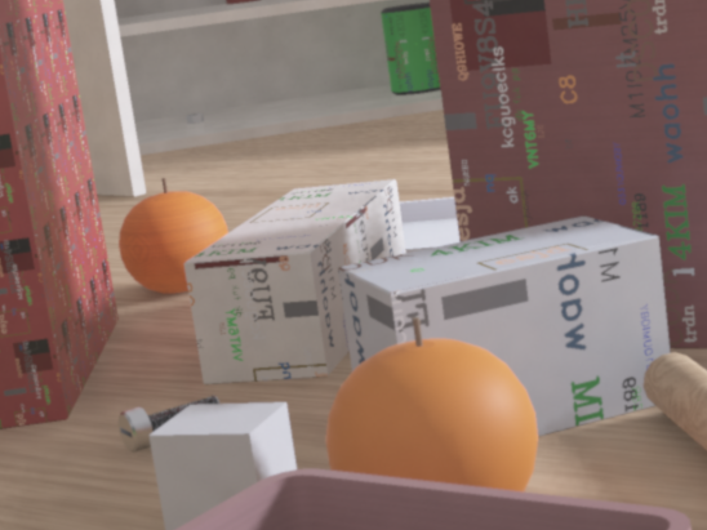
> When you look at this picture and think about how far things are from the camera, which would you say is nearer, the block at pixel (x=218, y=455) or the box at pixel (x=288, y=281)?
The block.
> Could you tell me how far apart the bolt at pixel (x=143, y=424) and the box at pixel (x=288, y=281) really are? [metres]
Roughly 0.115 m.
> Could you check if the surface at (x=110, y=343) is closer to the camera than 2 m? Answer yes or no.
Yes.
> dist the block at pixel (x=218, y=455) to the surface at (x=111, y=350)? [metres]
Roughly 0.327 m.
